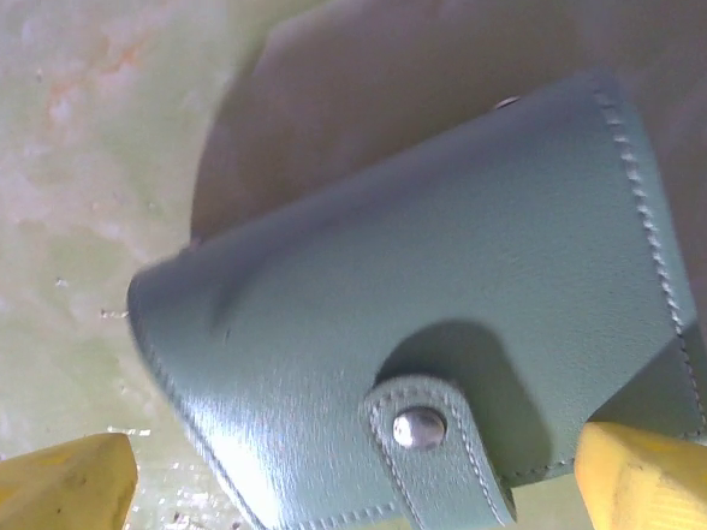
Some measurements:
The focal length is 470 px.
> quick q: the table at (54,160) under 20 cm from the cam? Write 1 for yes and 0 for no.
1
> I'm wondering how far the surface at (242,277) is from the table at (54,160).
7.5 cm.
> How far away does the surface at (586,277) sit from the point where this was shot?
8.1 cm.
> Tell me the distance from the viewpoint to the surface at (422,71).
9.8 cm.
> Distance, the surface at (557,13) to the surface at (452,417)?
7.9 cm.
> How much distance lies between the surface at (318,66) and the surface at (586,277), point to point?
7.0 cm.
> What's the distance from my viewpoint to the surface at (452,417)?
8.6 cm.
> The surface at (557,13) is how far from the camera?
9.0 cm.
